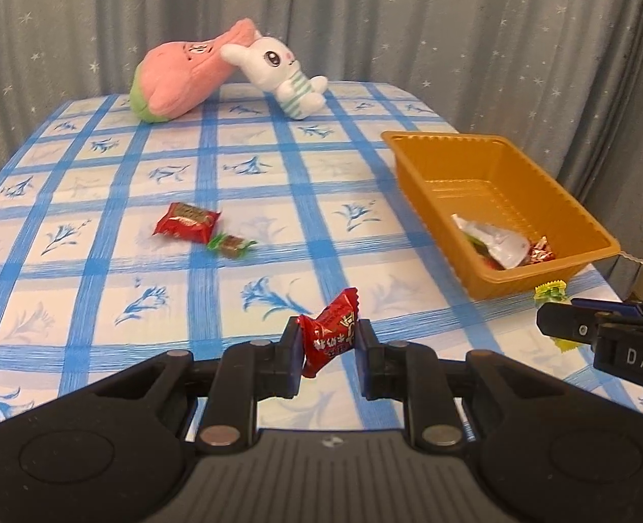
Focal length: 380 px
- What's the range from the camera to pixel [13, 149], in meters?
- roughly 0.721 meters
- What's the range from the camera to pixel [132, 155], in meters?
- roughly 0.499 meters
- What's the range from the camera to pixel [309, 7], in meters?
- roughly 0.703 meters
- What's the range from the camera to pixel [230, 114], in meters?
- roughly 0.624 meters
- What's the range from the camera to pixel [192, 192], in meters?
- roughly 0.443 meters
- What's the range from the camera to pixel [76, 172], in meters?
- roughly 0.454 meters
